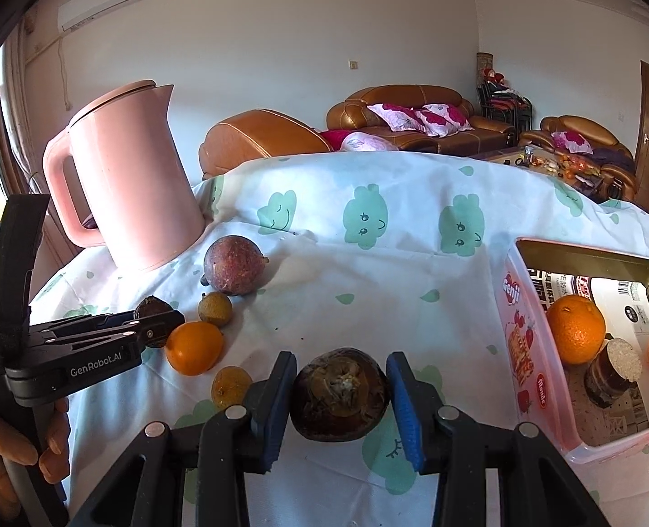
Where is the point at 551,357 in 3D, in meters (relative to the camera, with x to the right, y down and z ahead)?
(0.103, 0.040, 0.090)

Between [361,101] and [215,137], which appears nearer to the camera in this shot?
[215,137]

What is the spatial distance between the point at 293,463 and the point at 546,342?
0.138m

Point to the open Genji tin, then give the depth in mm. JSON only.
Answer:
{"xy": [524, 338], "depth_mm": 122}

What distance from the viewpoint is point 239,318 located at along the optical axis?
0.654 ft

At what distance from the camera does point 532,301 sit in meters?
0.118

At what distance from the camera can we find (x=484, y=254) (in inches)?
8.32

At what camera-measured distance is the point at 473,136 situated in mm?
2244

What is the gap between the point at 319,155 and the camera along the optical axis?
30.5cm

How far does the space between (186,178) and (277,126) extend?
92.8 cm

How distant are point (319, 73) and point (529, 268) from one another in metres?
2.656

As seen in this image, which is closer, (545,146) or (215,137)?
(215,137)

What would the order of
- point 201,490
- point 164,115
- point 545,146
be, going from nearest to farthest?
point 201,490 < point 164,115 < point 545,146

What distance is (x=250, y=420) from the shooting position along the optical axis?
72mm

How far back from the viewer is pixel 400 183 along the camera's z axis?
0.811ft

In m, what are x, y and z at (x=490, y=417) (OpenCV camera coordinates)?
(0.087, 0.079, 0.110)

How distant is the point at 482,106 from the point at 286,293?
4299mm

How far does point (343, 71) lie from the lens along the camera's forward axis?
2.238 meters
